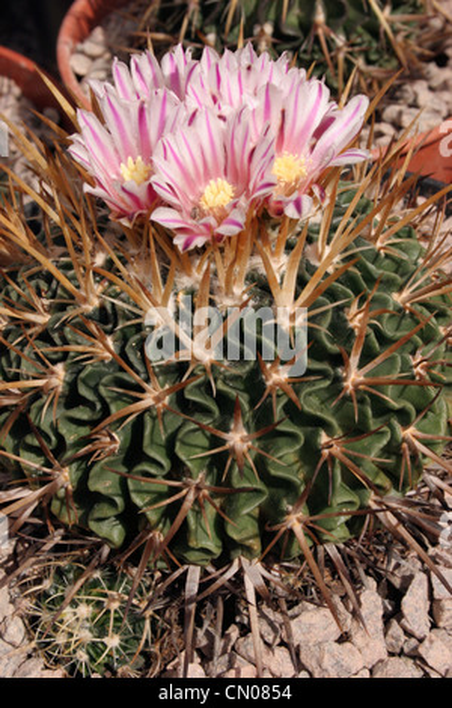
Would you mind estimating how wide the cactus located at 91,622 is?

Approximately 3 centimeters.

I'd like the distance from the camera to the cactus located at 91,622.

Approximately 27 centimeters.

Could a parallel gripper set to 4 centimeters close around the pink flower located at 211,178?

Yes.

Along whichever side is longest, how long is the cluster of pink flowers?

Approximately 6 centimeters.

